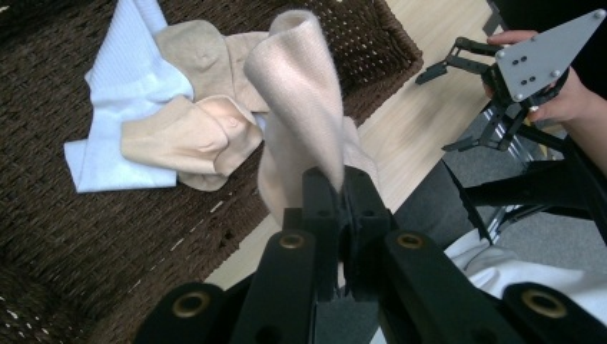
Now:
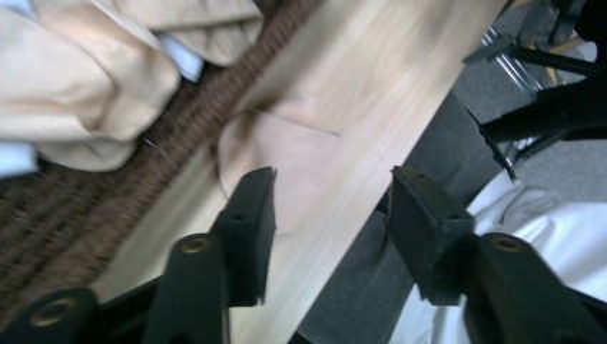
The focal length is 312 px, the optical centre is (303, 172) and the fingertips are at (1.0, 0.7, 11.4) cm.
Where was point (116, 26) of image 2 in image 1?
[236, 110]
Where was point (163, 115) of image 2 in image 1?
[246, 161]
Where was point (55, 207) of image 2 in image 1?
[175, 208]
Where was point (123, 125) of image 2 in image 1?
[225, 165]
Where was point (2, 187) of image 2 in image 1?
[150, 192]
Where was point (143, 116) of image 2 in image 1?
[237, 162]
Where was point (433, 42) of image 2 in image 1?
[426, 131]
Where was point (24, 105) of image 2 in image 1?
[181, 150]
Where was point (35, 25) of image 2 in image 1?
[197, 107]
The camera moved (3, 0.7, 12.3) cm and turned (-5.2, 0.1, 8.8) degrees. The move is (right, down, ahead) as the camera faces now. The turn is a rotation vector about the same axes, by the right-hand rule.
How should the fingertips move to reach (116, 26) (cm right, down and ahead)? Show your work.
In image 1: (236, 110)
Lens distortion: small
Without the rotation = (236, 110) rotated by (5.2, -0.1, -8.8) degrees = (223, 91)
Disparity in x = 223 - 116 = 107 px
Pixels from centre = 223 - 303 = -80 px
Depth = (focal length * move right - pixels from centre * move ahead) / disparity = (312 * 3 - (-80) * 12.3) / 107 = (936 - (-984)) / 107 = 1920 / 107 = 17.9 cm
Right of the camera: about -10.9 cm
Down from the camera: about -8.5 cm
From the fingertips = (right, down, depth) - fingertips = (-10.9, -8.5, 17.9) - (1.0, 0.7, 11.4) = (-11.9, -9.2, 6.5) cm
Would closing now pinch that exact spot? no
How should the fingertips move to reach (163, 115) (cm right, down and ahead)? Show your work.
In image 1: (246, 161)
Lens distortion: small
Without the rotation = (246, 161) rotated by (5.2, -0.1, -8.8) degrees = (242, 142)
Disparity in x = 242 - 163 = 79 px
Pixels from centre = 242 - 303 = -61 px
Depth = (focal length * move right - pixels from centre * move ahead) / disparity = (312 * 3 - (-61) * 12.3) / 79 = (936 - (-750.3)) / 79 = 1686.3 / 79 = 21.3 cm
Right of the camera = (x - centre x) * depth / focal length = (163 - 303) * 21.3 / 312 = -9.6 cm
Down from the camera = (y - centre y) * depth / focal length = (115 - 172) * 21.3 / 312 = -3.9 cm
From the fingertips = (right, down, depth) - fingertips = (-9.6, -3.9, 21.3) - (1.0, 0.7, 11.4) = (-10.6, -4.6, 9.9) cm
Would closing now pinch that exact spot? no
